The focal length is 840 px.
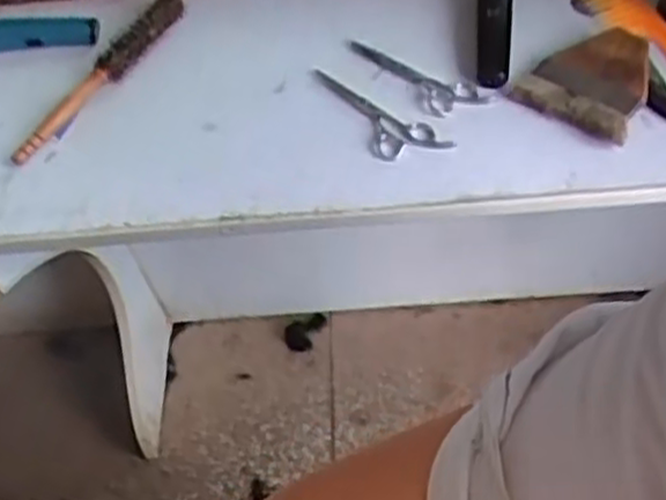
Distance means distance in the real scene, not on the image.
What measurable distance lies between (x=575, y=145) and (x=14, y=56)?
0.589 meters

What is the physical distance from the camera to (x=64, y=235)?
0.781 meters

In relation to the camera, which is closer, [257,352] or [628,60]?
[628,60]

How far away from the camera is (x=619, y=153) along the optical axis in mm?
766

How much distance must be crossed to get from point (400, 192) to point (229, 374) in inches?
29.93

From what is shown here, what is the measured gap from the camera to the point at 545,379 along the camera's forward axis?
0.259 meters

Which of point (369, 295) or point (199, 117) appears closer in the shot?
point (199, 117)

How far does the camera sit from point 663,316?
235mm

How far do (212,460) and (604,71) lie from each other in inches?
36.75

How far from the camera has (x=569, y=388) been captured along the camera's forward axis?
0.819 feet

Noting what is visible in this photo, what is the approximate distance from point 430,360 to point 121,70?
820 millimetres

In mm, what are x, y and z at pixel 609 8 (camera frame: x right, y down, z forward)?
(291, -253, 869)

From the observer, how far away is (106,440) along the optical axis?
56.65 inches

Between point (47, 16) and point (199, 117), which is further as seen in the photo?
point (47, 16)

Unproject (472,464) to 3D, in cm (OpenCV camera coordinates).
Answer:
(4.2, 6.5, 25.2)

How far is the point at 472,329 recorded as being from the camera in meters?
1.506

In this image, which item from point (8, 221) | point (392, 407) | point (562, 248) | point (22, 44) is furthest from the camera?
point (392, 407)

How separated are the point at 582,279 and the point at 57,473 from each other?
3.140 ft

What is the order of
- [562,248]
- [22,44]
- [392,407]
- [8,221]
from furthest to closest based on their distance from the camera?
1. [392,407]
2. [562,248]
3. [22,44]
4. [8,221]

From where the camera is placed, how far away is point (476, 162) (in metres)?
0.806

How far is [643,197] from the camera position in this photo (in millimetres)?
766

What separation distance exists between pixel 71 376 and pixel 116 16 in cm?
76.1

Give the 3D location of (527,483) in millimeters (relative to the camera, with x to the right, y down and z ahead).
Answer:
(56, 67, 239)
